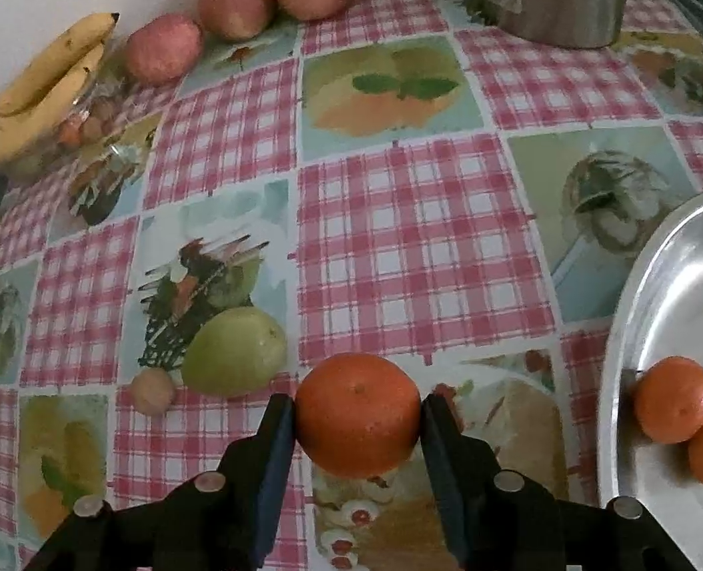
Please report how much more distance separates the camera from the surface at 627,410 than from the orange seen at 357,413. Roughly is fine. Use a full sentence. The additional distance from the camera to the surface at 627,410, beyond the orange seen at 357,413, is 1 inch.
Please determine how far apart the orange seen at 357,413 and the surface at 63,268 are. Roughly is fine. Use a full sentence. Taking depth into account, the orange seen at 357,413 and the surface at 63,268 are 11 inches apart.
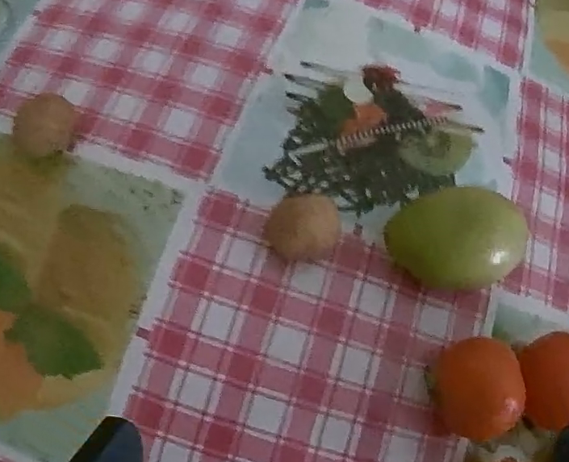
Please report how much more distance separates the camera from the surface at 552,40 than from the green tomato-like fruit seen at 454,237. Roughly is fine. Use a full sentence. The additional distance from the camera to the surface at 552,40, beyond the green tomato-like fruit seen at 454,237, is 3 inches.
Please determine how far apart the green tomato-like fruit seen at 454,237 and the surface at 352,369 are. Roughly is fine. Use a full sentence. Taking depth into account, the green tomato-like fruit seen at 454,237 and the surface at 352,369 are 2 inches apart.
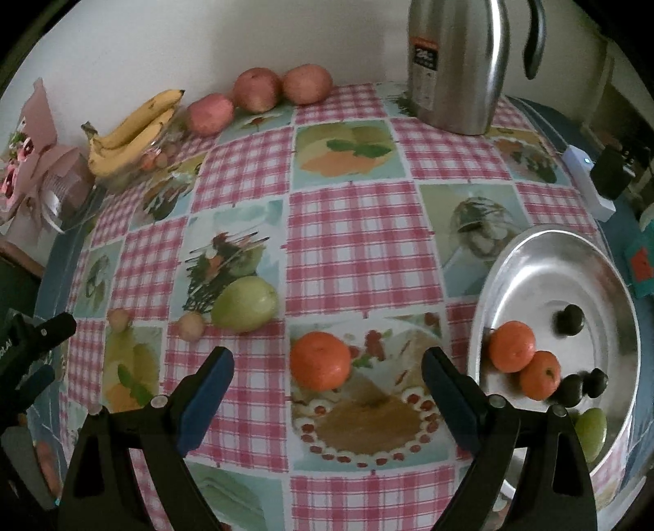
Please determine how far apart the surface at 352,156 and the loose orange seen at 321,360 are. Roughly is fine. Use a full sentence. Taking depth into account, the surface at 352,156 and the loose orange seen at 321,360 are 8 inches apart.
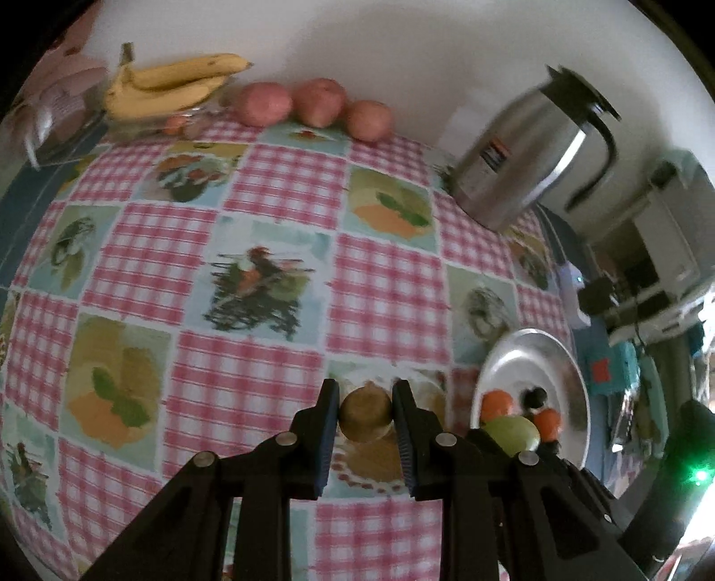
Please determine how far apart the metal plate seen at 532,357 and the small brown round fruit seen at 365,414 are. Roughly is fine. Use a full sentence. Taking depth into account, the metal plate seen at 532,357 and the small brown round fruit seen at 365,414 are 11 inches apart.
